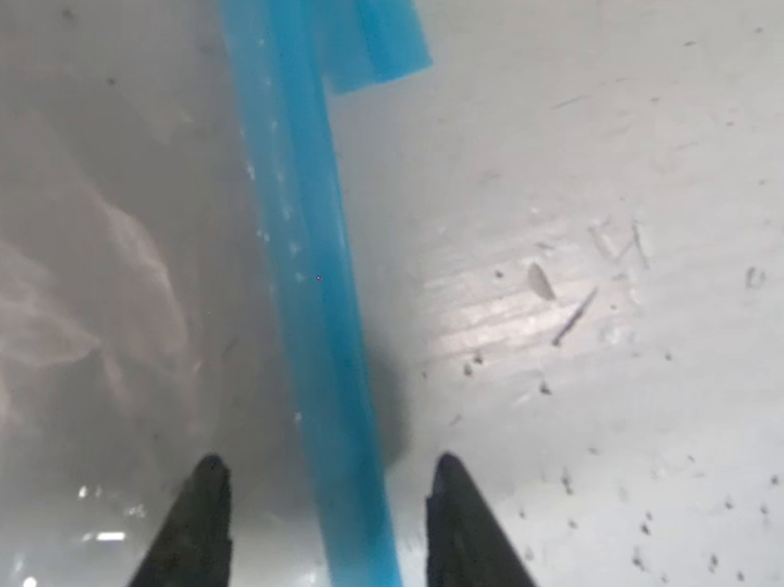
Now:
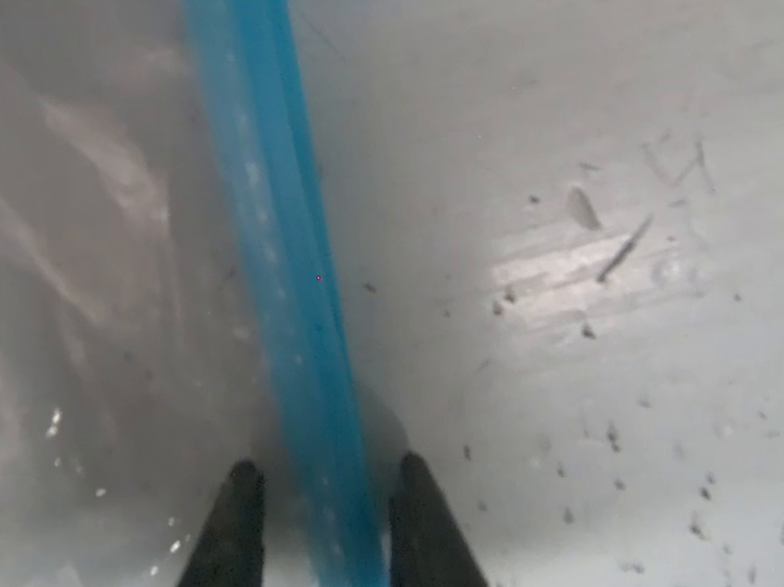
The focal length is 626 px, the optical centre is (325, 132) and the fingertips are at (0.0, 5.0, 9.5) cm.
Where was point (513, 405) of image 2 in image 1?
[481, 455]
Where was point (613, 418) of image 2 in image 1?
[566, 465]
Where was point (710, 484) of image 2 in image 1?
[649, 521]
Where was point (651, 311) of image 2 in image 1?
[598, 370]
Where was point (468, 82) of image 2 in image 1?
[445, 176]
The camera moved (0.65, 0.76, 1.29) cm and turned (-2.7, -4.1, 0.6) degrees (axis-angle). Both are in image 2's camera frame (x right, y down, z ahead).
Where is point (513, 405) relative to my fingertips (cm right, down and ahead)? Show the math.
Match in image 1: (481, 455)
Lens distortion: small, but non-square pixels can throw off triangulation
Estimated depth ≈ 9.4 cm
Right of the camera ≈ 2.8 cm
Down from the camera ≈ 3.9 cm
From the fingertips = (right, down, depth) - fingertips = (2.8, 3.9, 9.4) - (0.0, 5.0, 9.5) = (2.8, -1.1, -0.1) cm
Would the fingertips close on that exact spot? maybe
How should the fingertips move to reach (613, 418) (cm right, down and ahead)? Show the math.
Match in image 1: (566, 465)
Lens distortion: small, but non-square pixels can throw off triangulation
Estimated depth ≈ 9.4 cm
Right of the camera ≈ 4.3 cm
Down from the camera ≈ 4.0 cm
From the fingertips = (right, down, depth) - fingertips = (4.3, 4.0, 9.4) - (0.0, 5.0, 9.5) = (4.3, -1.0, -0.1) cm
Would the fingertips close on that exact spot? maybe
